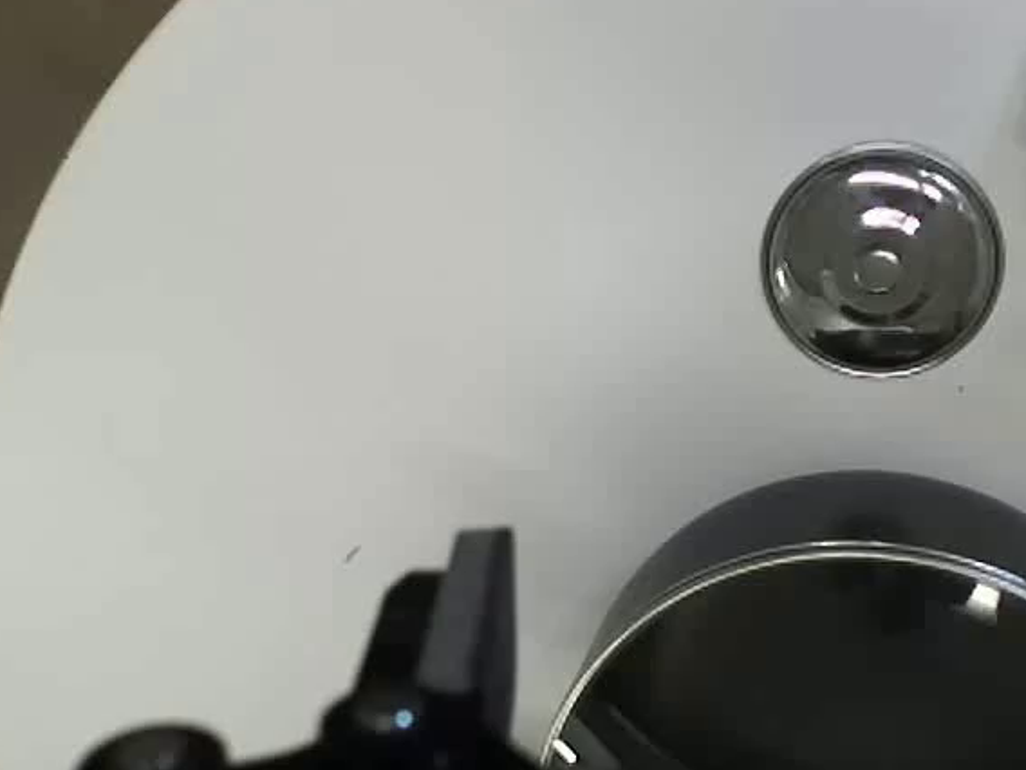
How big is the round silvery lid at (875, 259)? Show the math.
True span ≈ 9.3 cm
Opposite edges: (763, 259), (999, 259)
Span in the image = 999 - 763 = 236 px
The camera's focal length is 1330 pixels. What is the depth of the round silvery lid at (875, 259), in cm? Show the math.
Depth = focal length · true span / span in the image = 1330 · 9.3 / 236 = 52.4 cm
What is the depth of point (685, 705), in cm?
60.5
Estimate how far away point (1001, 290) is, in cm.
52.5
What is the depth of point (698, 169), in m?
0.539
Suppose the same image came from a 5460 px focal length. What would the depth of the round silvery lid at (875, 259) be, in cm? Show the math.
Depth = focal length · true span / span in the image = 5460 · 9.3 / 236 = 215.2 cm
